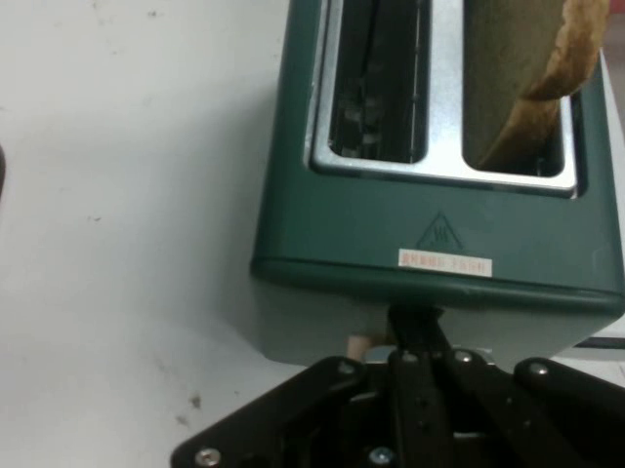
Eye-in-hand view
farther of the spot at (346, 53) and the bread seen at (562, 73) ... the spot at (346, 53)
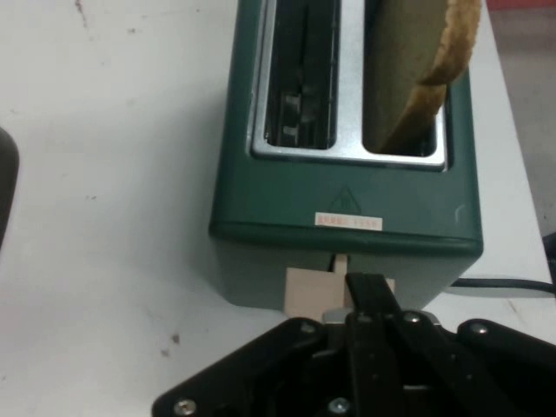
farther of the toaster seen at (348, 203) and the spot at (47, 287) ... the spot at (47, 287)
